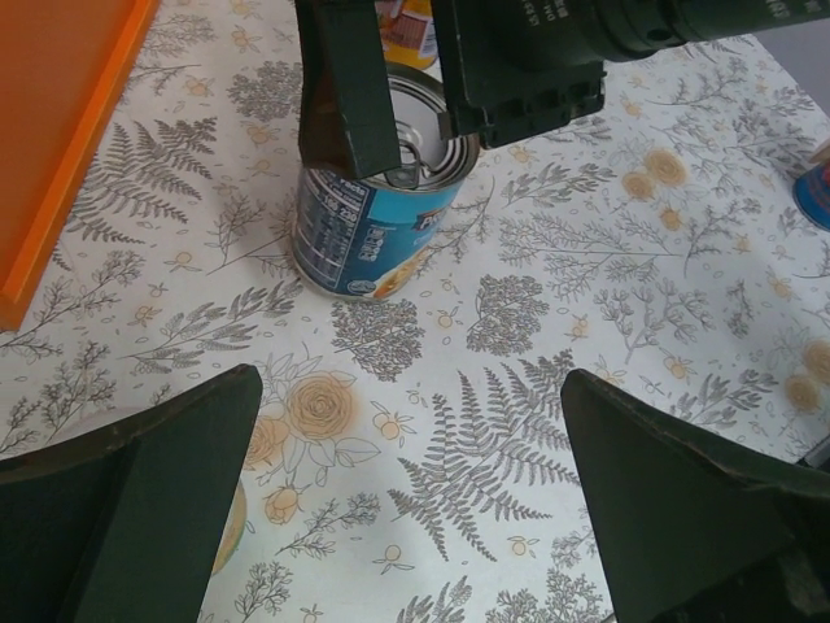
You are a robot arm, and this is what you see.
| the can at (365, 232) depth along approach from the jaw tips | 11.1 centimeters |
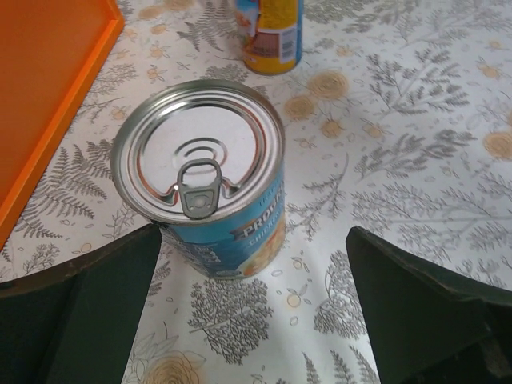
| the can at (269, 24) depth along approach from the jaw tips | 21.0 centimeters |
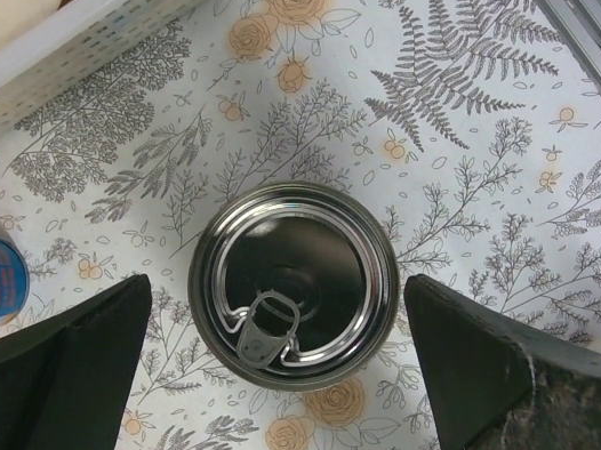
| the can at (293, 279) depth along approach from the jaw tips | 1.9 centimeters |
